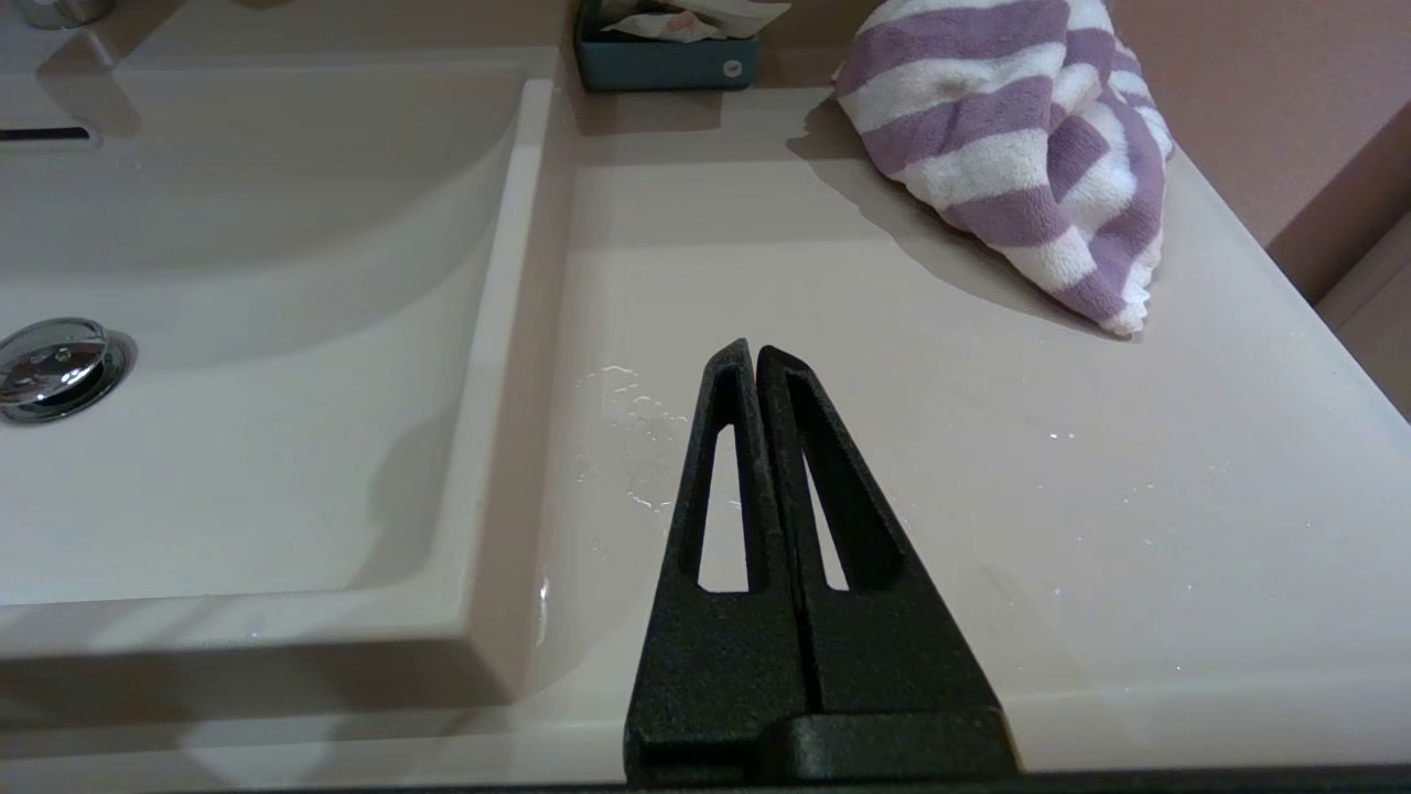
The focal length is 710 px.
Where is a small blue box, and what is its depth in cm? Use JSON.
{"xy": [624, 62], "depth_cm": 42.9}
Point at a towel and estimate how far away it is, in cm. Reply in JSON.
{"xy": [997, 103], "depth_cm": 32.4}
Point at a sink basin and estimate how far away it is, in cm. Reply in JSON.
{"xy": [277, 227], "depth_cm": 41.3}
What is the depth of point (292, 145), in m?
0.391
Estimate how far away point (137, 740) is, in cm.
23.4
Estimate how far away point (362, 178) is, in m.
0.396
